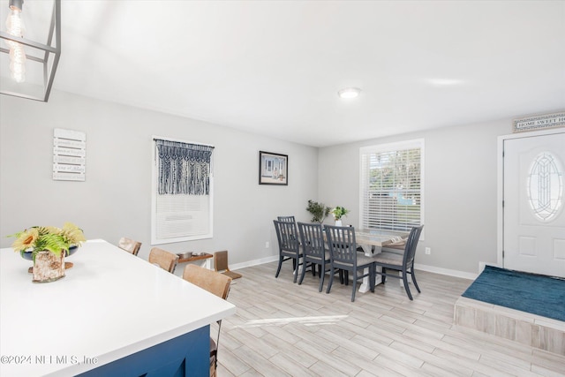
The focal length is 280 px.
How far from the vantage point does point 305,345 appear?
235cm

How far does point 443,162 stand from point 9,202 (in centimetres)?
564

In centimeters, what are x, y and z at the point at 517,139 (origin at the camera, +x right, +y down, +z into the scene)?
(327, -69, 383)

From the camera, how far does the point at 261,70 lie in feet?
8.27

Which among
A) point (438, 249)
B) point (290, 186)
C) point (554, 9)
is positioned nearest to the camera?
point (554, 9)

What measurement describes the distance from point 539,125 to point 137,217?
5452mm

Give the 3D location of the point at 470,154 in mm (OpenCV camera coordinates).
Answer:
(2890, -528, 4223)

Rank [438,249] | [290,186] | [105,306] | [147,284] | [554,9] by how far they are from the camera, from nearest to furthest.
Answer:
[105,306] < [147,284] < [554,9] < [438,249] < [290,186]

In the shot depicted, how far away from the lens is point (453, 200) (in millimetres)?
4375

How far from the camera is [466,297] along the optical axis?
290 cm

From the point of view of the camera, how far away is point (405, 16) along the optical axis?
1756 millimetres

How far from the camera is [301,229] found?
3824 mm

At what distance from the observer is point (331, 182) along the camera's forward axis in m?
6.00

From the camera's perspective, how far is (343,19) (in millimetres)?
1797

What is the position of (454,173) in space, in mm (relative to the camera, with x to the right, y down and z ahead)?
(2725, -238, 4371)

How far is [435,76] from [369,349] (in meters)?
2.52

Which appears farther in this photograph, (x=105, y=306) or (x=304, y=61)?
(x=304, y=61)

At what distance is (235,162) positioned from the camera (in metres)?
4.68

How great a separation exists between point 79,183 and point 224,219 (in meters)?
2.02

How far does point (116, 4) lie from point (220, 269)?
3.59 meters

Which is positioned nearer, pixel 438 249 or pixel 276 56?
pixel 276 56

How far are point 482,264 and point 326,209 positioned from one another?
2834 mm
